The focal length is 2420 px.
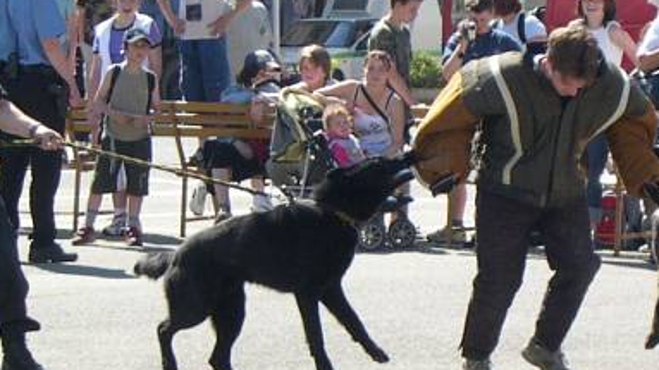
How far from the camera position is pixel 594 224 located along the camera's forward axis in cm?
1584

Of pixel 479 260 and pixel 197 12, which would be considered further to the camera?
pixel 197 12

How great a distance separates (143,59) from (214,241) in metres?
6.54

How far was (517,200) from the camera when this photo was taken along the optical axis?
10002 mm

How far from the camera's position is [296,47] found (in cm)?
4040

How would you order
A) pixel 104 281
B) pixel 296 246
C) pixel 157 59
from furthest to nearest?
pixel 157 59 > pixel 104 281 > pixel 296 246

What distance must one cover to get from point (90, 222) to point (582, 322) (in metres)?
4.92

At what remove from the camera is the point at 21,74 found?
1483 centimetres

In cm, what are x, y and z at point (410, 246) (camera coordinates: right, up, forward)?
(55, -42, 1634)

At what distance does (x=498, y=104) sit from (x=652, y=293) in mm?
4087

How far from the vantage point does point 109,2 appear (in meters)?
19.4

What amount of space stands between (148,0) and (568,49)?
22.7 m

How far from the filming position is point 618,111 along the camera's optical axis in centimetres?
996

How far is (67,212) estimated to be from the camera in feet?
61.6

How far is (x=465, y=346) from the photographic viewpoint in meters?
10.2

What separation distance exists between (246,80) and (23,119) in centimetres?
693

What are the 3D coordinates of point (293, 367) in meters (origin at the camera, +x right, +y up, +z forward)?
(-0.16, -0.81, 10.80)

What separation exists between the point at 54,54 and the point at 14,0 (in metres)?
0.49

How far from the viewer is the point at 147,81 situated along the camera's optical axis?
16.3 meters

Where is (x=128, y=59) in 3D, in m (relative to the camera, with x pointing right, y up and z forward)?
(-1.36, 0.85, 16.34)

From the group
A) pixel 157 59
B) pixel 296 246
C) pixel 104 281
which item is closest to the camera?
pixel 296 246

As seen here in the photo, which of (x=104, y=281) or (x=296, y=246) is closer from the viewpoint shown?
(x=296, y=246)

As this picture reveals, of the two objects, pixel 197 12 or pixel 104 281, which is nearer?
pixel 104 281
